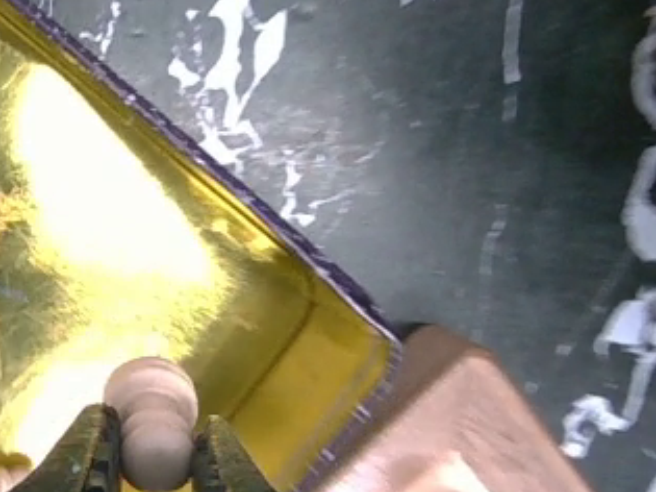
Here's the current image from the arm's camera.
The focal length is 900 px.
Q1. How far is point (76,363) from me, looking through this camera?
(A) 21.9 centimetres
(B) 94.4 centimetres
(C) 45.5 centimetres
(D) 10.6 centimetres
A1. (A) 21.9 centimetres

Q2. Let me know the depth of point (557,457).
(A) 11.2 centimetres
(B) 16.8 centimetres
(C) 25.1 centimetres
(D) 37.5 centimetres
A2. (C) 25.1 centimetres

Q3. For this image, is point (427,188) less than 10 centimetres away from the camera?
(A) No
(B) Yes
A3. (A) No

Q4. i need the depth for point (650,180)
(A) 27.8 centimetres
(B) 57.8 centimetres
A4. (A) 27.8 centimetres

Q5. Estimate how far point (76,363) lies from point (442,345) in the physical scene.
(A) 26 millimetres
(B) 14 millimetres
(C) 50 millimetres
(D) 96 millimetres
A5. (D) 96 millimetres

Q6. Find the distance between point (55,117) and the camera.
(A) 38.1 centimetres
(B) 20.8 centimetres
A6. (B) 20.8 centimetres

